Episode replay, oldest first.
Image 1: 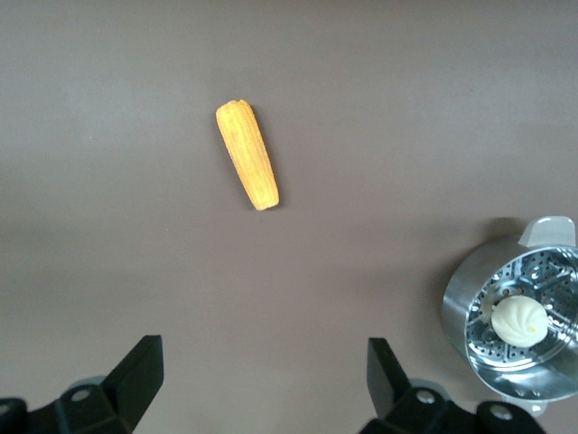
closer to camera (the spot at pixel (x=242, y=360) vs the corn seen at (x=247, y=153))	The corn seen at (x=247, y=153)
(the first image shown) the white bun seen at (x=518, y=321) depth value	53.0 cm
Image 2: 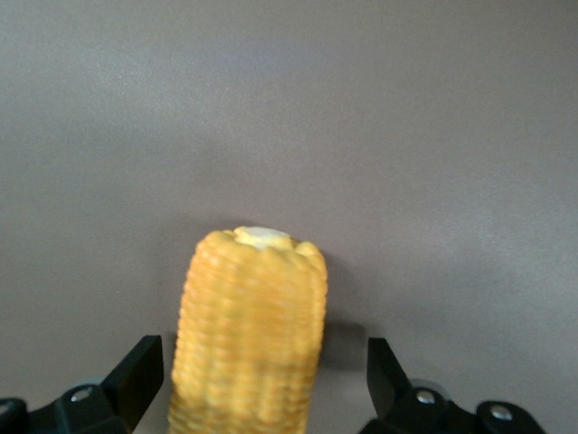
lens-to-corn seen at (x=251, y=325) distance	11.5 cm
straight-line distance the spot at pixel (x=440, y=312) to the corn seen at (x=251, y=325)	8.3 cm
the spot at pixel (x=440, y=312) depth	14.8 cm
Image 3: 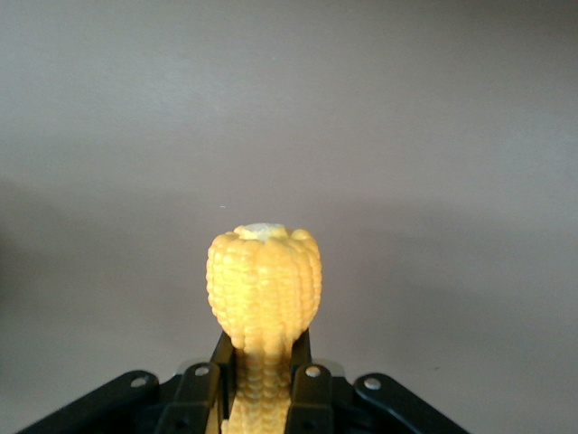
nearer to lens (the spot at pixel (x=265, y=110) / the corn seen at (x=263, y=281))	The corn seen at (x=263, y=281)
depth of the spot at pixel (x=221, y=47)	31.8 cm
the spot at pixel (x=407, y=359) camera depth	36.5 cm
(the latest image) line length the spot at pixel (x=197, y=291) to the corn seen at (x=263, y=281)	27.2 cm
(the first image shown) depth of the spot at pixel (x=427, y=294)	56.4 cm
